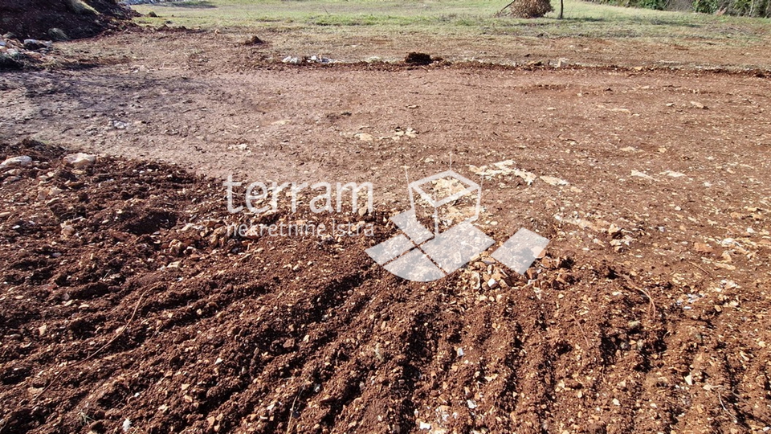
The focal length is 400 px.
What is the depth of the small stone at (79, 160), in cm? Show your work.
Endpoints: (63, 160), (96, 160)
Physical span ≈ 32.3 cm
Span in the image = 96 − 63 = 33 px
Distance from the camera = focal length × physical span ÷ span in the image = 400 × 32.3 ÷ 33 = 391.5 cm
